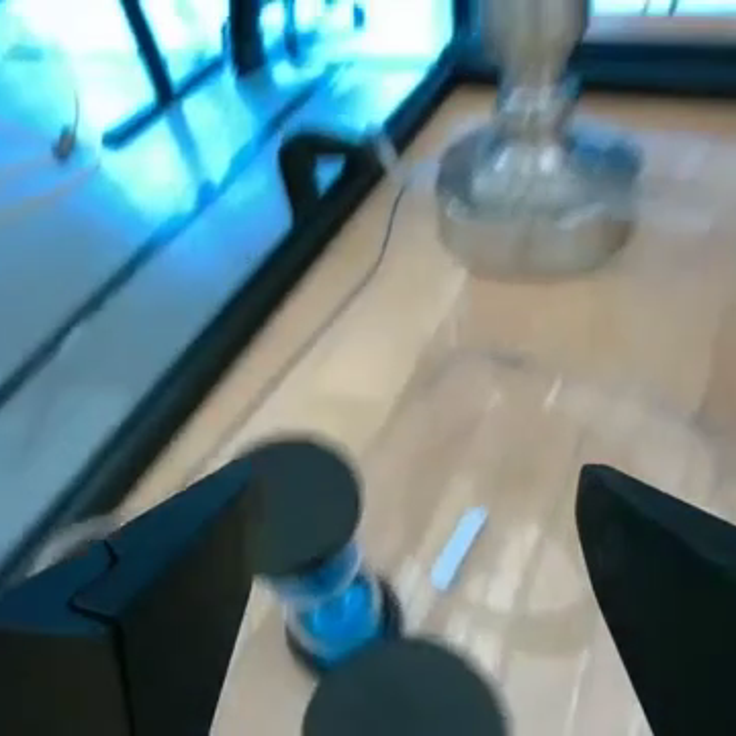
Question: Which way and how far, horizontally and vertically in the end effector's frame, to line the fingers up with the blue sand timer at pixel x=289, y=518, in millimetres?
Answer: 29 mm to the left, then 46 mm down

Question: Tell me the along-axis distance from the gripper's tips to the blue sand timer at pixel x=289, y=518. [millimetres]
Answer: ~65 mm

